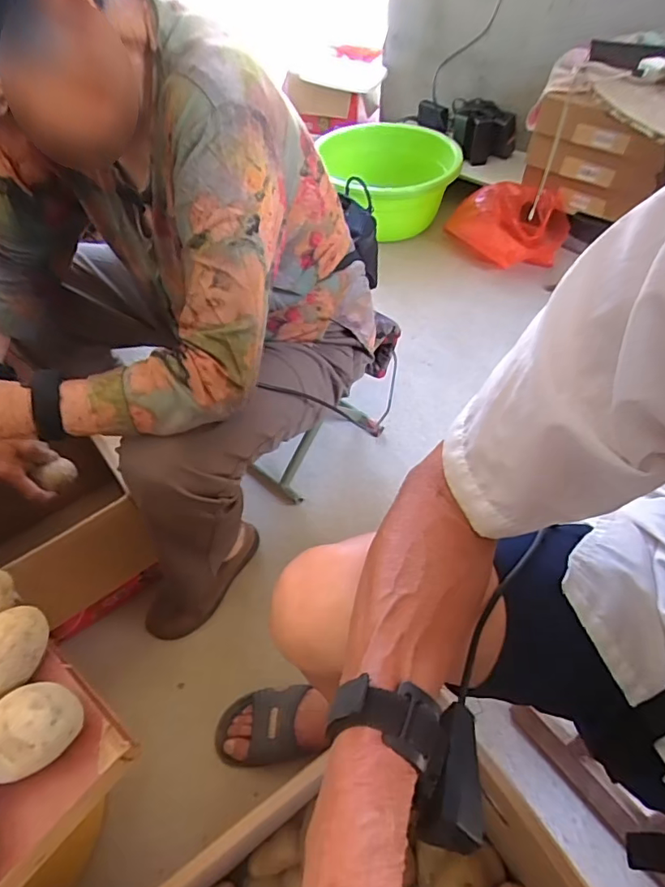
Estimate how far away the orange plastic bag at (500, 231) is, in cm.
136.4
